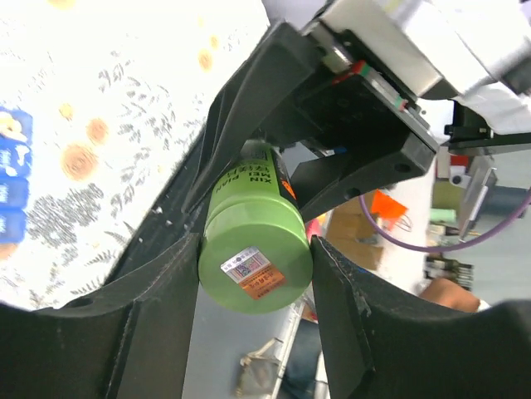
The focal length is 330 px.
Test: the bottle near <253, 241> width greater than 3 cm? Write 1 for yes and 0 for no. 1
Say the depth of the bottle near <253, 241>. 13 cm.
